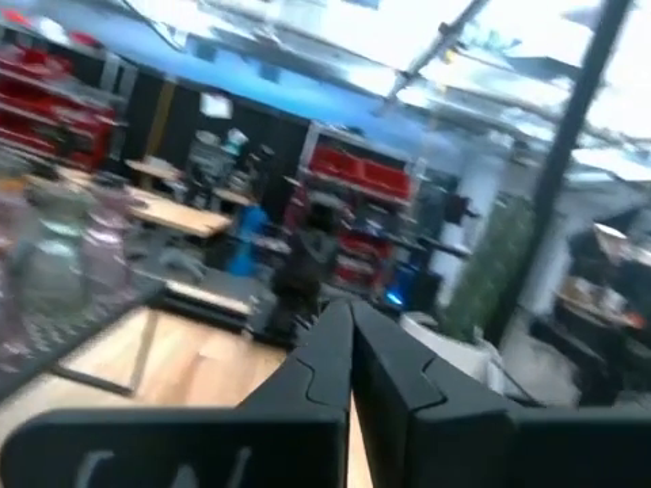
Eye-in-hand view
| pixel (358, 465) z distance from camera | 0.5m. |
| z offset pixel (444, 118) from pixel (126, 404) | 4.1m. |
| pixel (479, 53) camera distance | 3.8m. |
